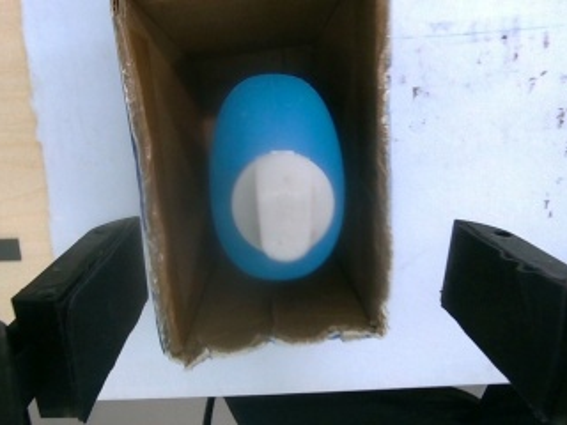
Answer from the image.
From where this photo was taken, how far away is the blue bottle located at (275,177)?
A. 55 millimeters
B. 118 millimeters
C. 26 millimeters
B. 118 millimeters
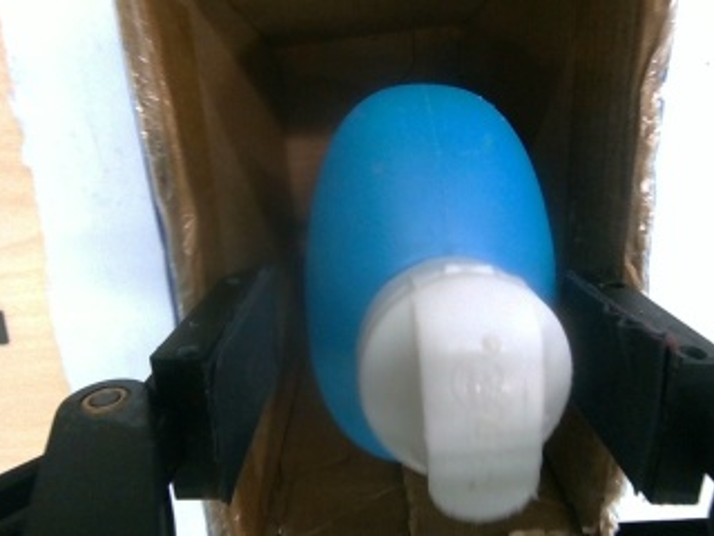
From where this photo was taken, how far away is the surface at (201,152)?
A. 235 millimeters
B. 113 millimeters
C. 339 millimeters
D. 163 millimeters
B. 113 millimeters
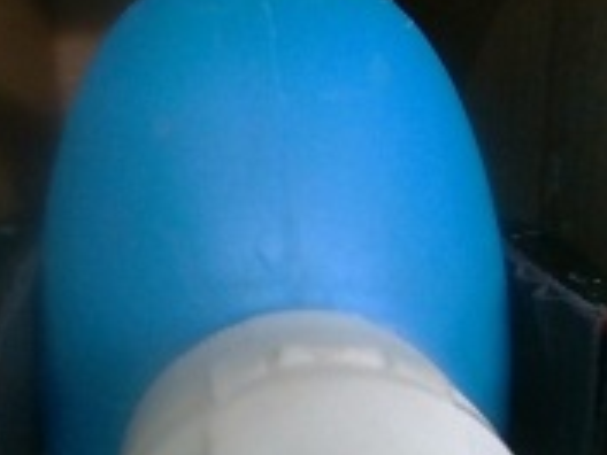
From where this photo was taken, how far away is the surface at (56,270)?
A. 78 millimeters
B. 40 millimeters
A. 78 millimeters
